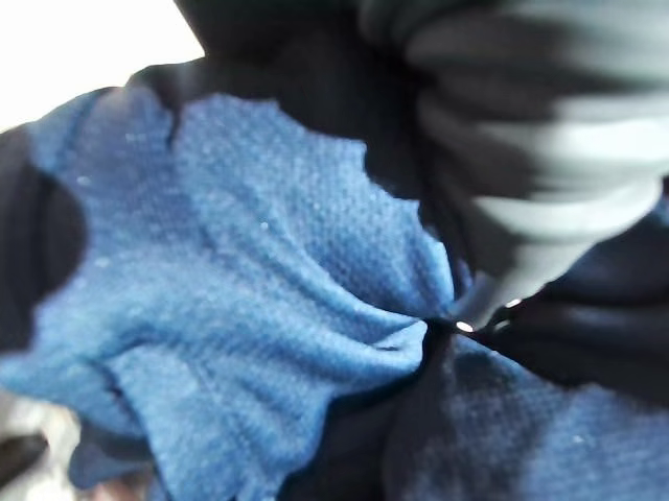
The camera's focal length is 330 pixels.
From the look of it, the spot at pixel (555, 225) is 61mm from the camera.
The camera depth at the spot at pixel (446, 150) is 63mm.
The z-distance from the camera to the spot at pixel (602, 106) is 46mm.
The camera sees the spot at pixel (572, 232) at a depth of 62mm.
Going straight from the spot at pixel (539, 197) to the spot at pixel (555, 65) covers 23mm.
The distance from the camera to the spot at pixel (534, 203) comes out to 61mm.
